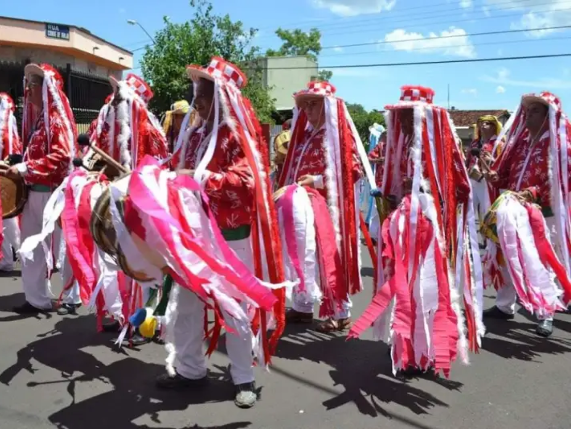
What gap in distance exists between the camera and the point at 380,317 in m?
4.04

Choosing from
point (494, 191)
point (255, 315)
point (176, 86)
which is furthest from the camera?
point (176, 86)

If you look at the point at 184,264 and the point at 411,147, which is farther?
the point at 411,147

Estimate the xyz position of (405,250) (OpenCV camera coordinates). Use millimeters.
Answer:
(762, 226, 3783)

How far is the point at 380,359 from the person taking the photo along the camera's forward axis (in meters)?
4.36

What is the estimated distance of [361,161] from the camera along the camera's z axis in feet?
16.3

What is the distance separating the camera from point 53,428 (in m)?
3.19

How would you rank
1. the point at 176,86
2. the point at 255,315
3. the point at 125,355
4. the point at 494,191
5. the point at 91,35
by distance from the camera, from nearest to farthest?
the point at 255,315 < the point at 125,355 < the point at 494,191 < the point at 176,86 < the point at 91,35

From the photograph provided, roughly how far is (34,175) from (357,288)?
285 cm

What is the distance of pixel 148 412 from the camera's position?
134 inches

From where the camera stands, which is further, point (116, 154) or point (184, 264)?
point (116, 154)

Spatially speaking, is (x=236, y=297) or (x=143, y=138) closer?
(x=236, y=297)

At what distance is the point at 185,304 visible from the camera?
3.54m

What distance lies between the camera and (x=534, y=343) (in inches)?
189

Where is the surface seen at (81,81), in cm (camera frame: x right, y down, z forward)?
(-485, -317, 1416)

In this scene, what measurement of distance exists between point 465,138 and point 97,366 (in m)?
21.5

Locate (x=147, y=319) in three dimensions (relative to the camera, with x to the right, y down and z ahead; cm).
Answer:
(-76, 57, 325)

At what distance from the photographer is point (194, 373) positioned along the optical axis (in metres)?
3.71

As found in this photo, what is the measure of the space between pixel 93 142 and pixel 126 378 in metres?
1.87

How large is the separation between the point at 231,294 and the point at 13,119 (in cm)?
456

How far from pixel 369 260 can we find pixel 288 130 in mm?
2650

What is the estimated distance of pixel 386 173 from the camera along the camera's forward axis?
13.9 ft

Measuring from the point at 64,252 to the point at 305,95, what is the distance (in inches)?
95.8
